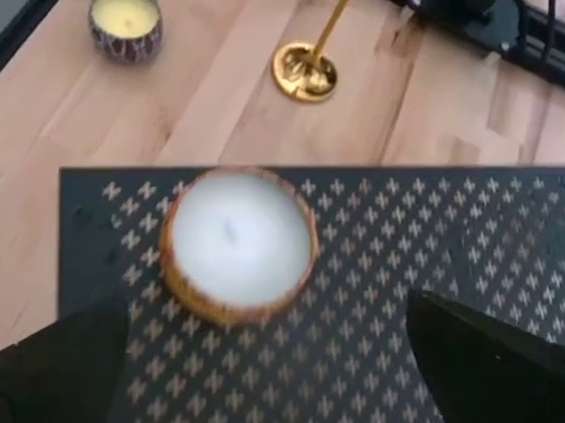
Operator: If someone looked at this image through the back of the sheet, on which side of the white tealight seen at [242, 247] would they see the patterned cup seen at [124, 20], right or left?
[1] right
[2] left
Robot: [1] right
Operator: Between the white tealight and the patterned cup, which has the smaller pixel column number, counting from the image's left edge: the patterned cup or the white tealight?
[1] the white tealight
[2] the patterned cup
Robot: [2] the patterned cup
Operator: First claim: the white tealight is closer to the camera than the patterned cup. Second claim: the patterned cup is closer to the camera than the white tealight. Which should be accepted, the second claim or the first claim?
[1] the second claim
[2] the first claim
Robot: [2] the first claim
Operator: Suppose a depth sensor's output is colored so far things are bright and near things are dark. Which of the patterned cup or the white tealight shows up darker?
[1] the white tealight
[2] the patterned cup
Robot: [1] the white tealight
